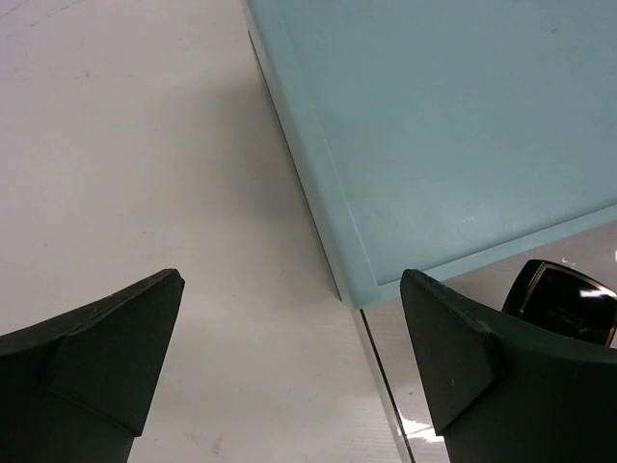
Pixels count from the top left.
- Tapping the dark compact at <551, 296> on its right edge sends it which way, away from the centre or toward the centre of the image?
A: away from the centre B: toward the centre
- B
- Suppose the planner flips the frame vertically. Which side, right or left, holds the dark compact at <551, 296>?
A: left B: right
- B
